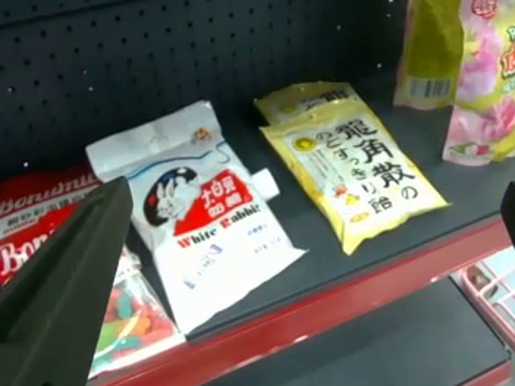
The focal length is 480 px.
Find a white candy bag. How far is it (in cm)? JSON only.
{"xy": [214, 237], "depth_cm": 45.1}
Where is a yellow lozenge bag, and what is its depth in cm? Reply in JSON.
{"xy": [367, 187], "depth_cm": 50.7}
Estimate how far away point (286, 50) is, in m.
0.604
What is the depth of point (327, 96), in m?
0.622
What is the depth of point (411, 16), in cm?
55.1
